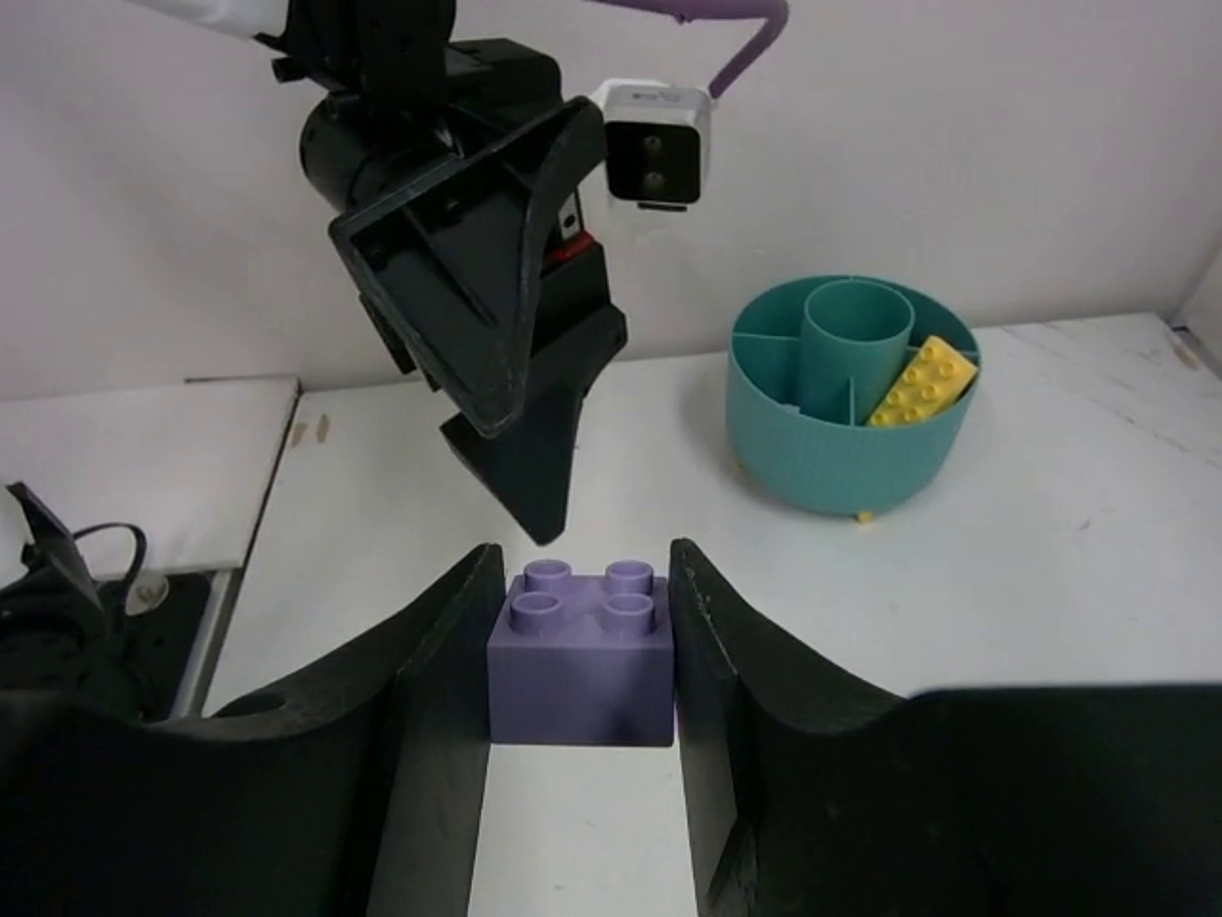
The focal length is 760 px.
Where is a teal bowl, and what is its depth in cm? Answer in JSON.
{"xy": [842, 469], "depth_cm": 43.4}
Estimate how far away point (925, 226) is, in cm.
55.5
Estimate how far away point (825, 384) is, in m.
0.446
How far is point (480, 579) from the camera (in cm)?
12.1
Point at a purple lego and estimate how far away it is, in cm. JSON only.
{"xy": [579, 644], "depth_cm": 12.1}
